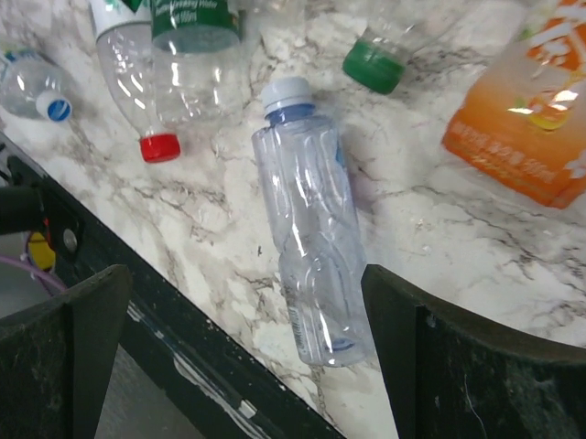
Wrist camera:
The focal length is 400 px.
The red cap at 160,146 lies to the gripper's left.
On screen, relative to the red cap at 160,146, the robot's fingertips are lower.
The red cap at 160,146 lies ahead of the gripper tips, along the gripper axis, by 6.7 inches.
